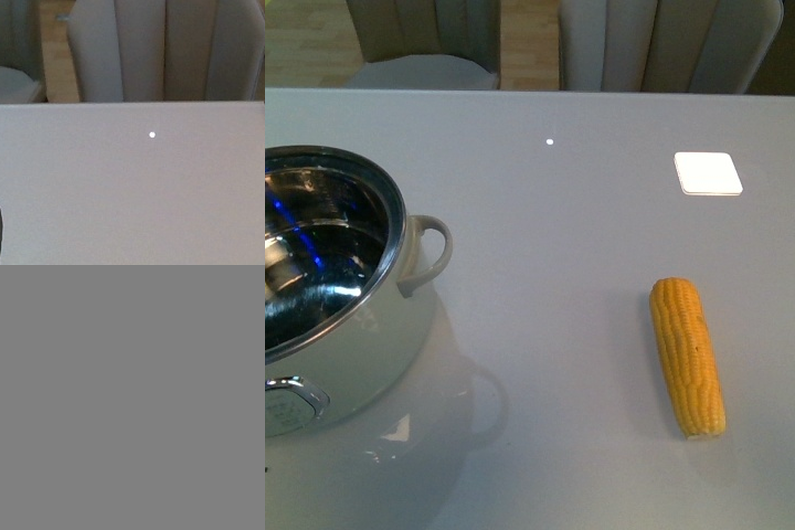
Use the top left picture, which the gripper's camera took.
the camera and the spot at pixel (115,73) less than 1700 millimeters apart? yes
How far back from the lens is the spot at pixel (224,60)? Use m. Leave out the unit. 1.010
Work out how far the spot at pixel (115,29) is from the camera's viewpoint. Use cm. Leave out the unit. 102.1
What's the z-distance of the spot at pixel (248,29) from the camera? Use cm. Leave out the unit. 94.7
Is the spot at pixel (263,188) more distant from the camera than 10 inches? yes
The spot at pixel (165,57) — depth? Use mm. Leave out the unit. 1060
